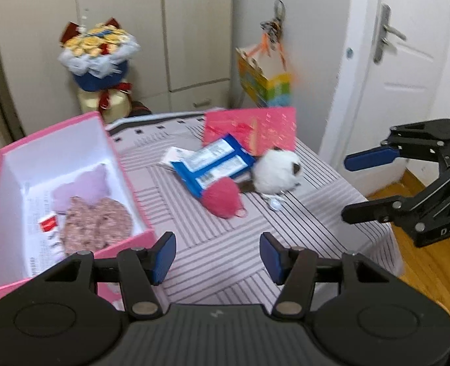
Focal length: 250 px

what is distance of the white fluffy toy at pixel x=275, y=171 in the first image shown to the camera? 0.374m.
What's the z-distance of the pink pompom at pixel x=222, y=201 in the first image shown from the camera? 0.359m.
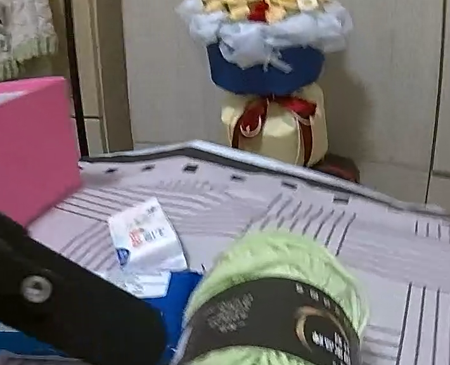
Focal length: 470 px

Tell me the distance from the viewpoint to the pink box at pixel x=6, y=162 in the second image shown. 0.357m.
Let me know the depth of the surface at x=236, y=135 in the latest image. 0.829m.
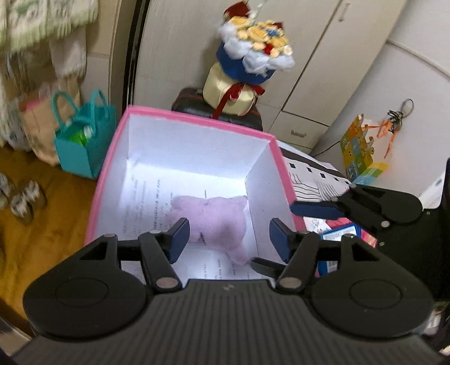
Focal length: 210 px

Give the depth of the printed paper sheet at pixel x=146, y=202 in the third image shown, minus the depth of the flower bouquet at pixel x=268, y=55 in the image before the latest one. -0.441m.
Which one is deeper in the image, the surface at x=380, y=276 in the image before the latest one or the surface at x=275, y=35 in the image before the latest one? The surface at x=275, y=35 in the image before the latest one.
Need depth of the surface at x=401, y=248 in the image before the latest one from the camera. 0.338m.
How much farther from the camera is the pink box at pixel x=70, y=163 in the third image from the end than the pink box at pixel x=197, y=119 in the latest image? 0.138m.
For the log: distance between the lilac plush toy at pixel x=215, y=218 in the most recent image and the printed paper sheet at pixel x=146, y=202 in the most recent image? 0.100m.
